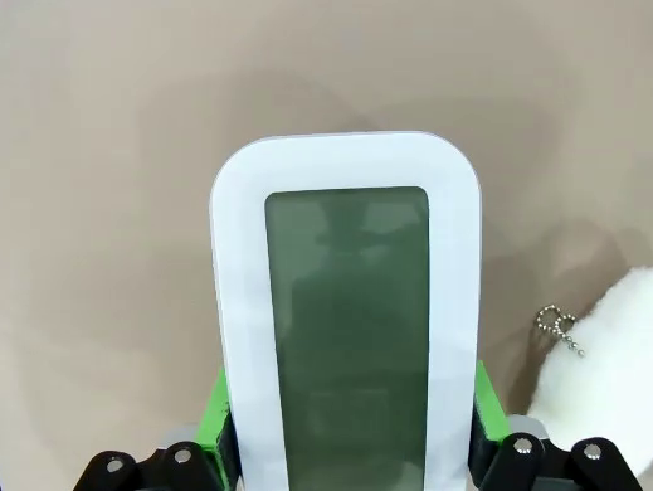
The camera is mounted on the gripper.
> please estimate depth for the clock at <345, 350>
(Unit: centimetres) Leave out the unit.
11.6
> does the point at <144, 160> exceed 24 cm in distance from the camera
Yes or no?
No.
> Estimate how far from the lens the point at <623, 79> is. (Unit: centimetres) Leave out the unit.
14.8
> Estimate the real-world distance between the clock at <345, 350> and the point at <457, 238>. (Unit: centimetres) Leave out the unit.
4.1
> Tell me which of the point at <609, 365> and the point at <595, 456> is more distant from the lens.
point at <609, 365>
